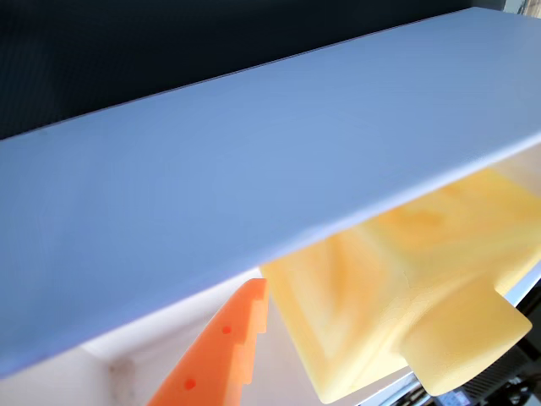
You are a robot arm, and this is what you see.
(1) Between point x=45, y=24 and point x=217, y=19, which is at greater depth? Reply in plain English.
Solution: Point x=217, y=19 is the more distant one.
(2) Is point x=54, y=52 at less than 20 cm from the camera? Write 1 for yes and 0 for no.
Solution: 1
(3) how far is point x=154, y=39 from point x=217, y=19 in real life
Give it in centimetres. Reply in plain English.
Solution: About 3.5 cm, straight-line.
